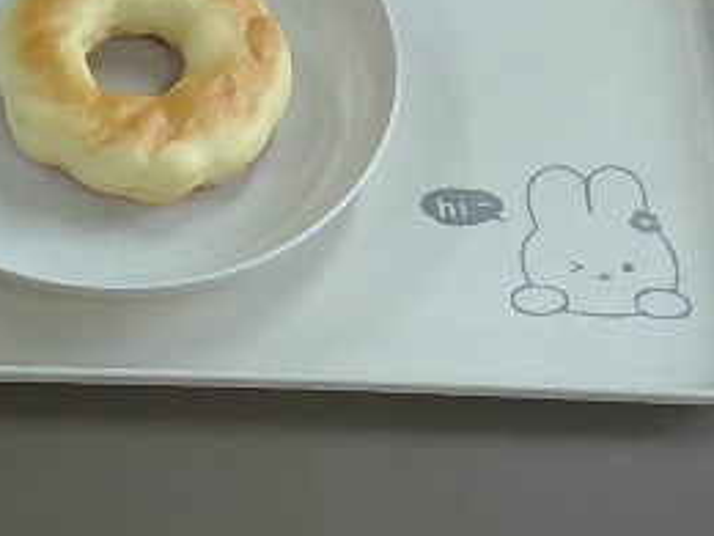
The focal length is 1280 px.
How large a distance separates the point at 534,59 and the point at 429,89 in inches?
1.69

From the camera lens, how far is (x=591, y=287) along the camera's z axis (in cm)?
45.1

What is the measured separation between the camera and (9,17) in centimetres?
44.3

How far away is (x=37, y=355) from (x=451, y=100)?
0.18m

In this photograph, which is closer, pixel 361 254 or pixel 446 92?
pixel 361 254

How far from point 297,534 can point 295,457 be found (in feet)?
0.09

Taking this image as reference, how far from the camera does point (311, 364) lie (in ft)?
1.38

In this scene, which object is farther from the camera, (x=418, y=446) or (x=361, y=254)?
(x=361, y=254)

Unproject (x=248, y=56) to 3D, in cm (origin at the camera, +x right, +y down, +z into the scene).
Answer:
(-3.8, -7.3, 45.0)

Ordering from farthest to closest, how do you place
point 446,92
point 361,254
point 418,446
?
1. point 446,92
2. point 361,254
3. point 418,446

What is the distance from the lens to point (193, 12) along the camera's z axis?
458 millimetres

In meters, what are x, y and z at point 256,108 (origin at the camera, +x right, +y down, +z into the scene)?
(-0.035, -0.054, 0.443)

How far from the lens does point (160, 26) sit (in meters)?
0.46

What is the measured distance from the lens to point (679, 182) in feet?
1.57

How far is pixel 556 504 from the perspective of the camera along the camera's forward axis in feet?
1.33

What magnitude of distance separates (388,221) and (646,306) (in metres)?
0.09

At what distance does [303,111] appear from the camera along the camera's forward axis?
47.4 cm

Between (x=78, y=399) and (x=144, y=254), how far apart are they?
0.06m

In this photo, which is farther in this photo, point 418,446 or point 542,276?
point 542,276

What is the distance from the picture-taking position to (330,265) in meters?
0.44

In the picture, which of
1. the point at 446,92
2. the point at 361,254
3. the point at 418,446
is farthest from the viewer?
the point at 446,92

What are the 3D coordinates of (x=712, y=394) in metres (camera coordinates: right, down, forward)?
(0.112, 0.041, 0.421)

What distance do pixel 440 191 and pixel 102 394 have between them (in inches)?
5.61
